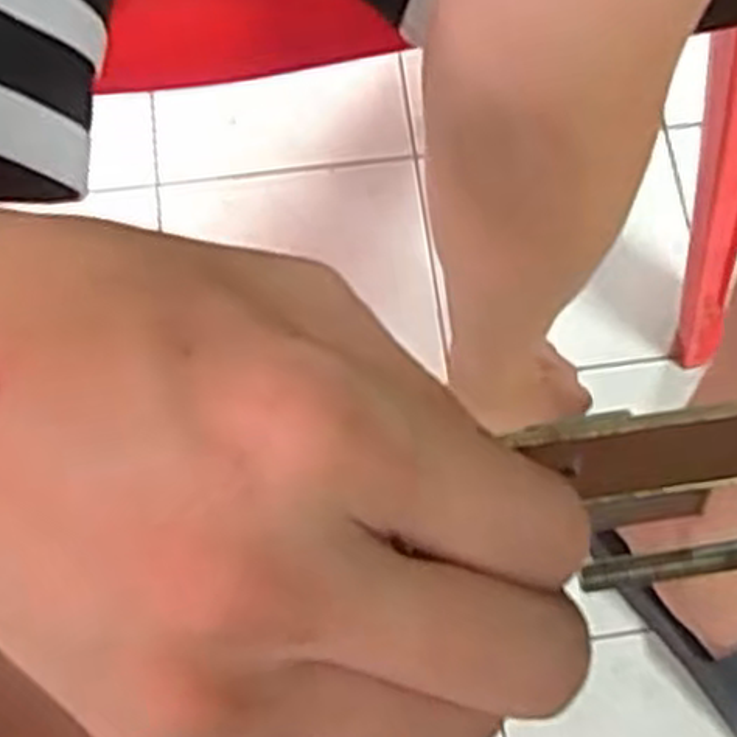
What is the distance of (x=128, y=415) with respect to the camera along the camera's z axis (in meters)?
0.15

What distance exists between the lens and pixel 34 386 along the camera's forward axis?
0.16m

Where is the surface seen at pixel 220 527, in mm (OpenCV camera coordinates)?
(-19, 22, 137)

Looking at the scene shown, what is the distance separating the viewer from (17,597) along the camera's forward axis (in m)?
0.16

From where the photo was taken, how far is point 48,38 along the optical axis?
379 millimetres

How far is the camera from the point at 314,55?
404mm

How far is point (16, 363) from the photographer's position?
160mm

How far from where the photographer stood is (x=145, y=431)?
0.473 ft

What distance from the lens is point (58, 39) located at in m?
0.38

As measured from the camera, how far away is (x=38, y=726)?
0.46 meters

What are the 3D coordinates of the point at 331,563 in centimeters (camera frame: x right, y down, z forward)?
(-0.5, 2.7, 14.0)

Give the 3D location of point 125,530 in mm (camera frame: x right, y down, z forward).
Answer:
(-32, 23, 142)
